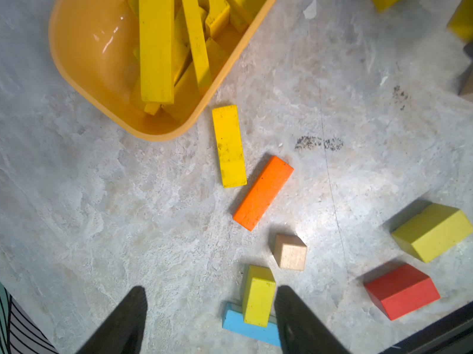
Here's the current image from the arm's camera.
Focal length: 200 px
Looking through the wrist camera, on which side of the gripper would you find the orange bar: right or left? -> right
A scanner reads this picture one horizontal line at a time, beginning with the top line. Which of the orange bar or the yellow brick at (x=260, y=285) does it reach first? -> the orange bar
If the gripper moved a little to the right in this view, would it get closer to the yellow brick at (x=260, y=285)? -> yes
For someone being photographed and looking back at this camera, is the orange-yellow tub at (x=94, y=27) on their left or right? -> right
